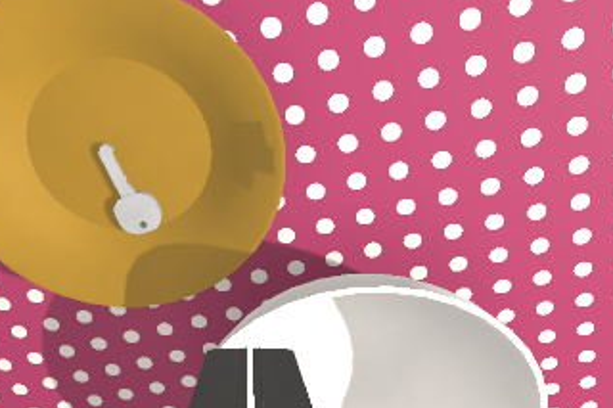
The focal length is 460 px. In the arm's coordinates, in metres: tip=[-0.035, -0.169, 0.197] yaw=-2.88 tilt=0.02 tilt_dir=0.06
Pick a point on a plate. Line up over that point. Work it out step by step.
Plate: pixel (129, 96)
Spot straight below the gripper: (256, 136)
Offset right in the picture ≈ -0.058 m
Offset up in the picture ≈ 0.015 m
Picture right, in the arm's axes = (cos(yaw), sin(yaw)) = (cos(-2.88), sin(-2.88)) = (-0.966, -0.259)
Picture up, in the arm's axes = (-sin(yaw), cos(yaw)) = (0.259, -0.966)
Move = offset right * picture right + offset up * picture up = -0.058 * (-0.966, -0.259) + 0.015 * (0.259, -0.966) = (0.060, 0.001) m
Target = tip + move = (-0.035, -0.169) + (0.060, 0.001) = (0.025, -0.168) m
Distance to move = sqrt(0.060^2 + 0.001^2) = 0.060 m
Lined up already (within 0.02 m)? 0.060 >= 0.02, so no
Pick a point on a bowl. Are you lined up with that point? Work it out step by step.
Bowl: pixel (405, 391)
Spot straight below the gripper: (256, 136)
Offset right in the picture ≈ 0.089 m
Offset up in the picture ≈ -0.163 m
Picture right, in the arm's axes = (cos(yaw), sin(yaw)) = (cos(-2.88), sin(-2.88)) = (-0.966, -0.259)
Picture up, in the arm's axes = (-sin(yaw), cos(yaw)) = (0.259, -0.966)
Move = offset right * picture right + offset up * picture up = 0.089 * (-0.966, -0.259) + (-0.163) * (0.259, -0.966) = (-0.128, 0.134) m
Target = tip + move = (-0.035, -0.169) + (-0.128, 0.134) = (-0.163, -0.035) m
Distance to move = sqrt((-0.128)^2 + 0.134^2) = 0.185 m
Lined up (within 0.02 m)? 0.185 >= 0.02, so no
